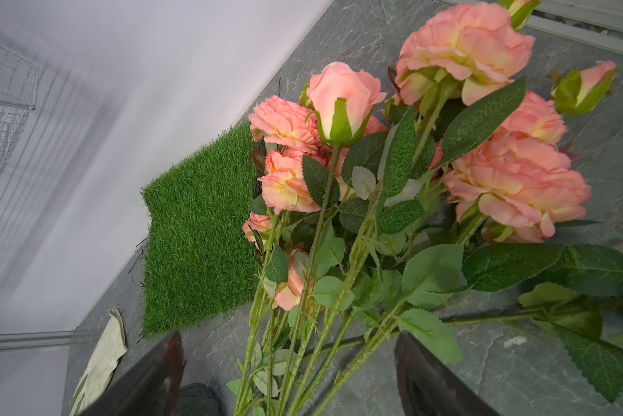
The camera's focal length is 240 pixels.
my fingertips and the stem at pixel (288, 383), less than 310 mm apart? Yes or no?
yes
